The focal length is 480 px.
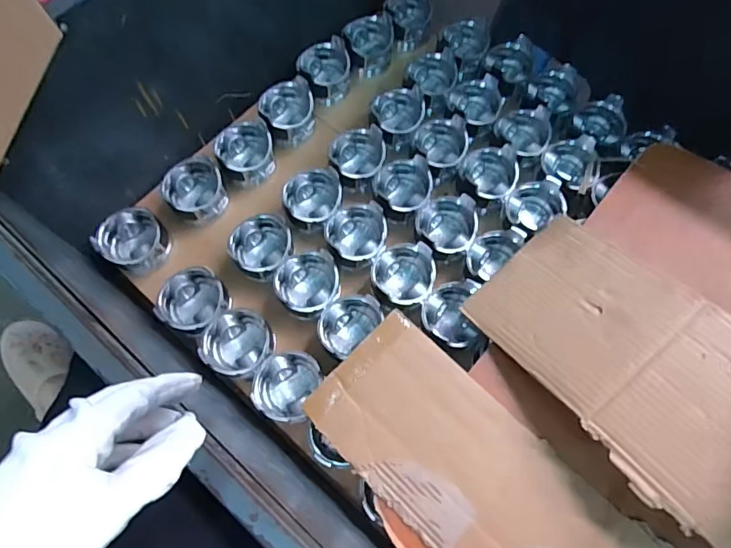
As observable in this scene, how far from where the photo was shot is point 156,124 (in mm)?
702

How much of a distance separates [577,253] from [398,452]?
322 millimetres

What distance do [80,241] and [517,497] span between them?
0.680m

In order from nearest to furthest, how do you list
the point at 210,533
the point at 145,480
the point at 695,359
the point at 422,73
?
the point at 145,480 → the point at 210,533 → the point at 695,359 → the point at 422,73

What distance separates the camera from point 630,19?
657mm

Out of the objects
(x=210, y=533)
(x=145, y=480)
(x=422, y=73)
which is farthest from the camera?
(x=422, y=73)

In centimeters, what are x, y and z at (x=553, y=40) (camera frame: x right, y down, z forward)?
(29.3, -36.4, 75.6)

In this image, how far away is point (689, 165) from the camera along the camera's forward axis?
69.2 cm

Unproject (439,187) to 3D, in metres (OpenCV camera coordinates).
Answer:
(0.117, -0.138, 0.774)

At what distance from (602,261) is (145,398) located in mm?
520

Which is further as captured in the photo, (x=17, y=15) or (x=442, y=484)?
(x=442, y=484)

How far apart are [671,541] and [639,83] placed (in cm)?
60.8

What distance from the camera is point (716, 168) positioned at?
2.249 ft

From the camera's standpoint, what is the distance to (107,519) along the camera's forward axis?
220mm

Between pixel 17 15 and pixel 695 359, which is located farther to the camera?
pixel 695 359

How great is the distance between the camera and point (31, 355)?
2.605 feet

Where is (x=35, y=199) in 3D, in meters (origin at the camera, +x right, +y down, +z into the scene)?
(-0.419, -0.094, 0.616)

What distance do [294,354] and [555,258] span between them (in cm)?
35.5

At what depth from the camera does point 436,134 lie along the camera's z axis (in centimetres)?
76.0

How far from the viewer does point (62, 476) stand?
220mm

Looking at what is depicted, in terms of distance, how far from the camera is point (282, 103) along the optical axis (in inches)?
30.85

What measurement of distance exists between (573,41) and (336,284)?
518 mm

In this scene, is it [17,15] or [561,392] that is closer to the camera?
[17,15]
